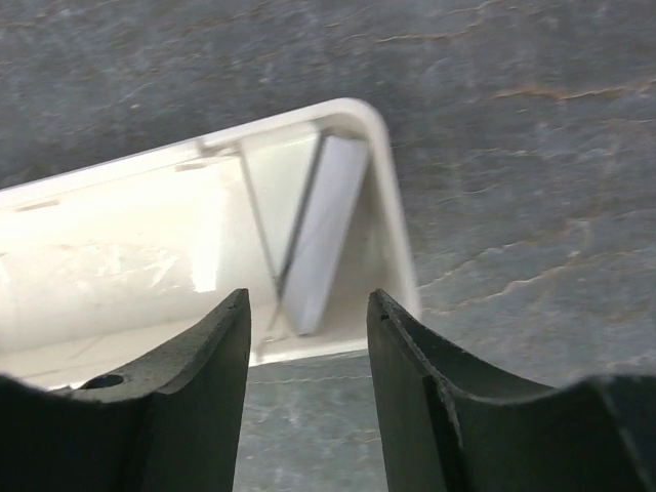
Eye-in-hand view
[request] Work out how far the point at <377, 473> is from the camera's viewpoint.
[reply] about 0.265 m
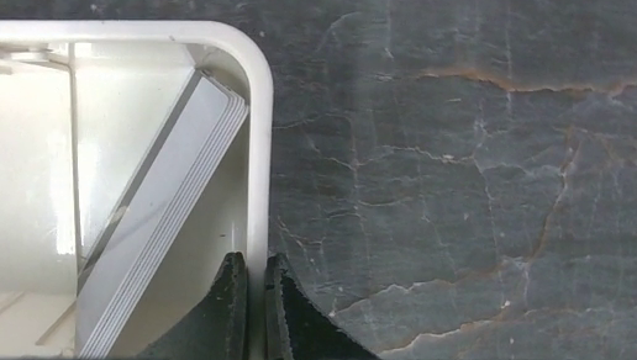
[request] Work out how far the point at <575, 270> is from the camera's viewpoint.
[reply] about 0.201 m
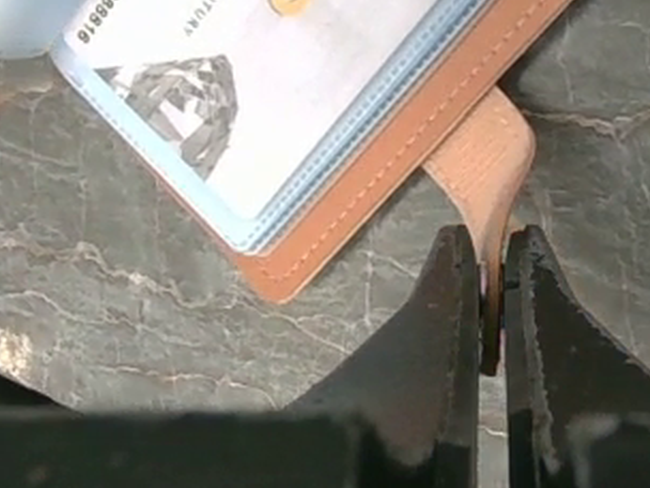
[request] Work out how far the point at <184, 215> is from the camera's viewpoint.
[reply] about 0.204 m
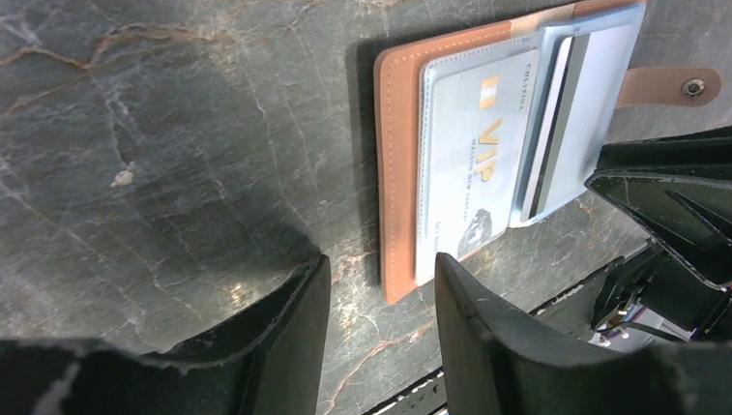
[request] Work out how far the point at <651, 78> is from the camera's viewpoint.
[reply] about 0.219 m
